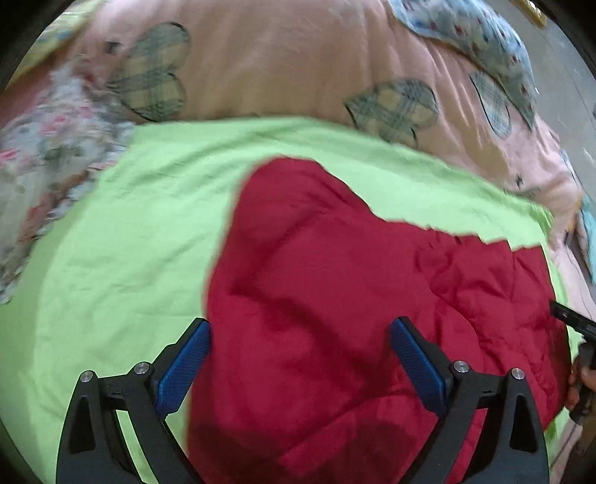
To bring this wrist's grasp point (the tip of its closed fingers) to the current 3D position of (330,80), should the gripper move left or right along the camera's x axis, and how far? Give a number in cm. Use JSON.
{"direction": "right", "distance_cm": 5.3}

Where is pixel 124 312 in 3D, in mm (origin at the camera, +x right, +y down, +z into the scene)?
(-191, 65, 190)

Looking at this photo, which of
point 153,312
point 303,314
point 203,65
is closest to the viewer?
point 303,314

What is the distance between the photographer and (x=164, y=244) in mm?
253

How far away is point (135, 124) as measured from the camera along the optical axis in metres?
0.324

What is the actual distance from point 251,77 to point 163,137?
193 mm

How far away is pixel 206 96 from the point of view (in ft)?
1.042

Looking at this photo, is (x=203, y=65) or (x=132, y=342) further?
(x=203, y=65)

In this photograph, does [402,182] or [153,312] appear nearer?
[153,312]

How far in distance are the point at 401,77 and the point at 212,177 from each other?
388mm

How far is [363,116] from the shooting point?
1.236 feet

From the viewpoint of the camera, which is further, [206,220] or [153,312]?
[206,220]

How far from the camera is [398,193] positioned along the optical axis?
393 mm

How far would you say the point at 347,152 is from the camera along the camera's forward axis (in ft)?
1.306

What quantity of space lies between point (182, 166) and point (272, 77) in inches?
8.32

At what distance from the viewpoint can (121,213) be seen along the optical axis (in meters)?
0.264

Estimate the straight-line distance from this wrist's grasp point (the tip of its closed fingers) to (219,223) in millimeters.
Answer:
203

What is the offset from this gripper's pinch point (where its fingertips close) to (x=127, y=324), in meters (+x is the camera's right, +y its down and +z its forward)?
(-0.183, 0.042, 0.053)

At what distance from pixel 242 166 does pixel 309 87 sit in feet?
0.614

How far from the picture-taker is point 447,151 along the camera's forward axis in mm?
429

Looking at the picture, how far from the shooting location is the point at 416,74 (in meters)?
0.304

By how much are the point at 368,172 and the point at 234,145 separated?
24.5cm

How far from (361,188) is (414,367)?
0.333 m

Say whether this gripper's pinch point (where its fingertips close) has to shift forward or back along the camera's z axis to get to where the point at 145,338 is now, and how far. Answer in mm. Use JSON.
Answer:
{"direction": "forward", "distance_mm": 52}

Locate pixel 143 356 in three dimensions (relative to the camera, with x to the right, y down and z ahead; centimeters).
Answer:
(-15.4, 10.3, 17.0)

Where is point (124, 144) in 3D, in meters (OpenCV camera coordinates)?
(-0.336, -0.207, 0.308)

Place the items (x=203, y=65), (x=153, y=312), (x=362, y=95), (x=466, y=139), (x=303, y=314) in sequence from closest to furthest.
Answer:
(x=303, y=314), (x=153, y=312), (x=203, y=65), (x=362, y=95), (x=466, y=139)
